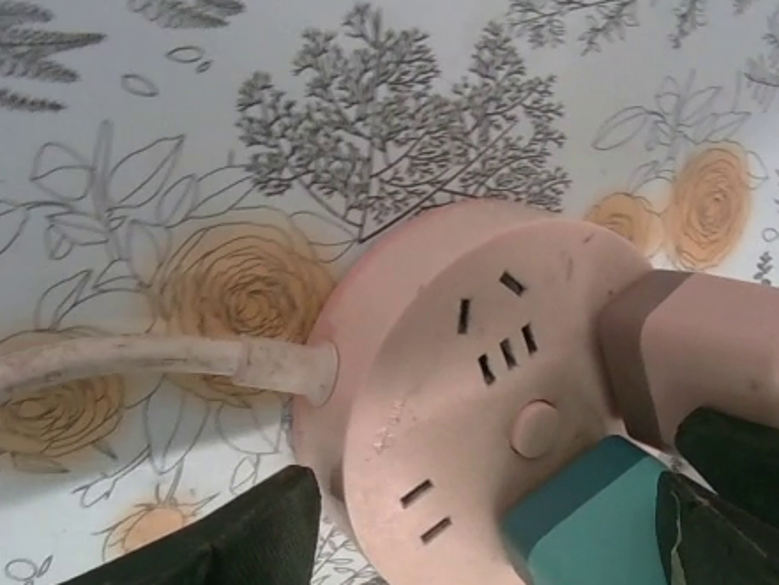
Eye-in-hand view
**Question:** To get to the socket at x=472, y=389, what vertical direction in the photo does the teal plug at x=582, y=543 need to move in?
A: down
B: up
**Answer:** B

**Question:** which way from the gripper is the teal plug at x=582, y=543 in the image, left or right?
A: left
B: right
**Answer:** B

